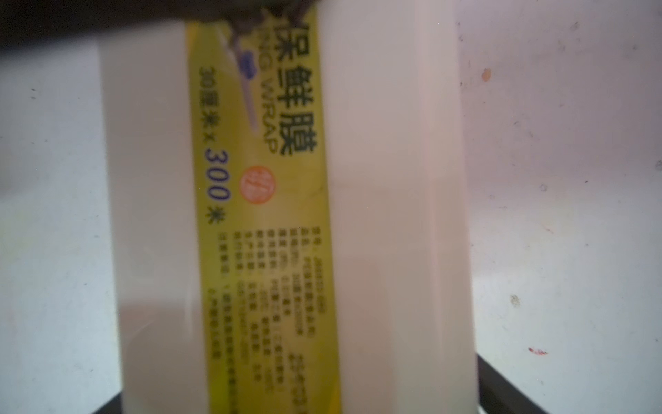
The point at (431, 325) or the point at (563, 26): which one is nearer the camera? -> the point at (431, 325)
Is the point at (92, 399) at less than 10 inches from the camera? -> yes
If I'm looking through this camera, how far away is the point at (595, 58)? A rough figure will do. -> 6 inches
